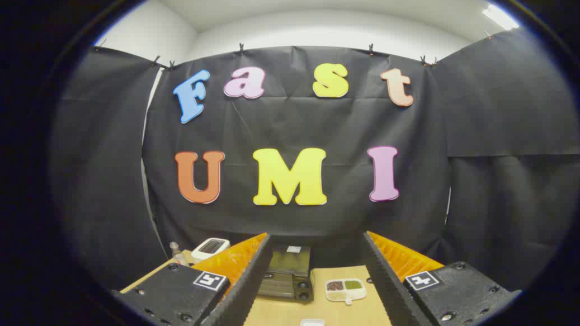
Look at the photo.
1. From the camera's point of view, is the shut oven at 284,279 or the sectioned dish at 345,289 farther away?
The sectioned dish is the farther one.
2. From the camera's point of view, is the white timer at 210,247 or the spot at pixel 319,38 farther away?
The spot at pixel 319,38 is the farther one.
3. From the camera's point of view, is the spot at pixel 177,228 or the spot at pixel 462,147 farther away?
The spot at pixel 177,228 is the farther one.
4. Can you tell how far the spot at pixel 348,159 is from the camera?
Roughly 82.6 cm from the viewpoint.
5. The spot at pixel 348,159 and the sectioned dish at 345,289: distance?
Roughly 67.9 cm.
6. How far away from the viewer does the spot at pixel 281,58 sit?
Somewhere near 85.7 cm.
